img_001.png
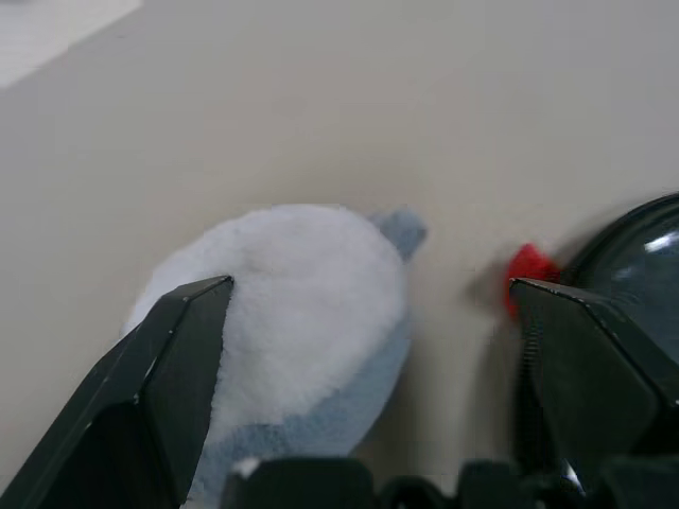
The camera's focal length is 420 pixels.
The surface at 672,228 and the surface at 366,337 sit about 10.8 cm from each other.
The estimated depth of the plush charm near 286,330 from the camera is 9.9 cm.
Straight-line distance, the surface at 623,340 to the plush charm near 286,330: 6.7 cm.
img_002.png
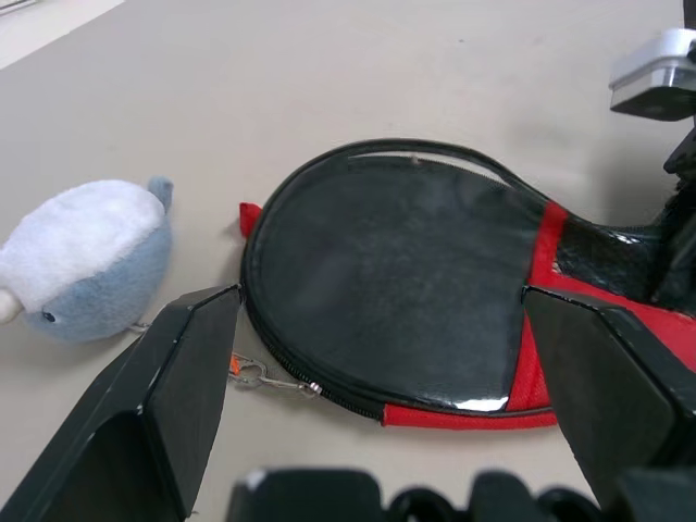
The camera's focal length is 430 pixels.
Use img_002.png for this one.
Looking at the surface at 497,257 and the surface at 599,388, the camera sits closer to the surface at 599,388.
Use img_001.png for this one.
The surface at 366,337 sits 10.2 cm from the camera.
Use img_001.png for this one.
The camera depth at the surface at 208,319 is 8.6 cm.
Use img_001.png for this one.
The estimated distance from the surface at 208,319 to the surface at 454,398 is 8.2 cm.
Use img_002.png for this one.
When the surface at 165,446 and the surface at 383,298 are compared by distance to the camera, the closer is the surface at 165,446.
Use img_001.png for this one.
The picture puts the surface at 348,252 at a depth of 11.1 cm.
